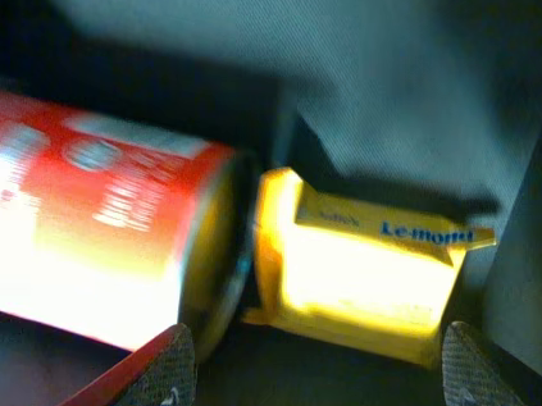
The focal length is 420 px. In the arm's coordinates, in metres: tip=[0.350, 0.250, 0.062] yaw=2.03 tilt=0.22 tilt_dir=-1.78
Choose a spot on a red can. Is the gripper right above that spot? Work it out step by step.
Red can: pixel (80, 211)
Where the gripper would land: (337, 273)
Error right in the image ≈ -0.062 m
Error up in the image ≈ 0.027 m
Image right, in the arm's axes = (cos(yaw), sin(yaw)) = (cos(2.03), sin(2.03)) = (-0.443, 0.896)
Image up, in the arm's axes = (-sin(yaw), cos(yaw)) = (-0.896, -0.443)
Move = error right * image right + error up * image up = -0.062 * (-0.443, 0.896) + 0.027 * (-0.896, -0.443) = (0.003, -0.068) m
Target = tip + move = (0.350, 0.250) + (0.003, -0.068) = (0.353, 0.182) m
Distance to move = sqrt(0.003^2 + (-0.068)^2) = 0.068 m
Lined up (within 0.02 m)? 0.068 >= 0.02, so no
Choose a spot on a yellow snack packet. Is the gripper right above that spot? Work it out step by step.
Yellow snack packet: pixel (359, 260)
Where the gripper would land: (337, 273)
Error right in the image ≈ 0.007 m
Error up in the image ≈ 0.005 m
Image right, in the arm's axes = (cos(yaw), sin(yaw)) = (cos(2.03), sin(2.03)) = (-0.443, 0.896)
Image up, in the arm's axes = (-sin(yaw), cos(yaw)) = (-0.896, -0.443)
Move = error right * image right + error up * image up = 0.007 * (-0.443, 0.896) + 0.005 * (-0.896, -0.443) = (-0.008, 0.004) m
Target = tip + move = (0.350, 0.250) + (-0.008, 0.004) = (0.342, 0.254) m
Distance to move = sqrt((-0.008)^2 + 0.004^2) = 0.009 m
Lined up (within 0.02 m)? 0.009 < 0.02, so yes
